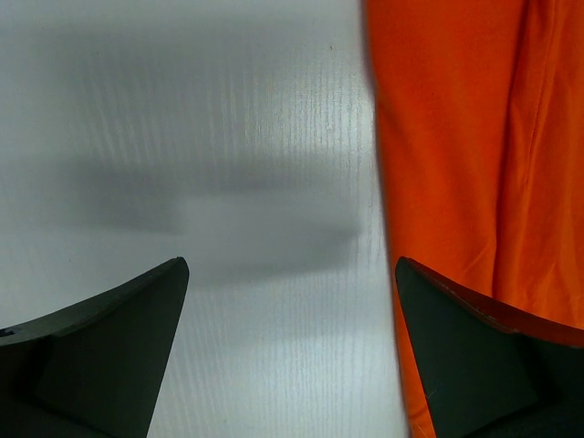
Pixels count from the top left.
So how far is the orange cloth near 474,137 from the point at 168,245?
I'd say 150 mm.
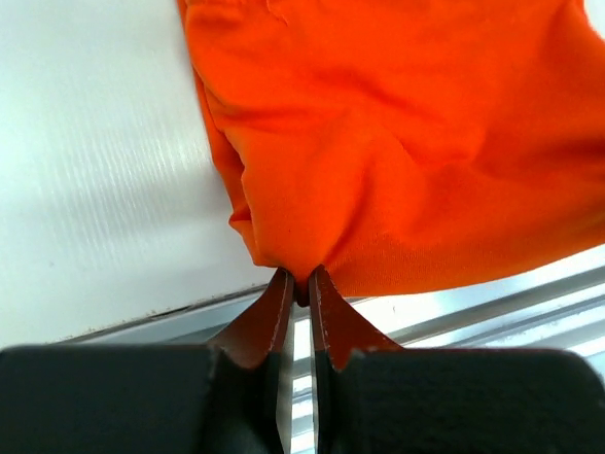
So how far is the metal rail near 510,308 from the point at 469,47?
I'd say 138 mm.
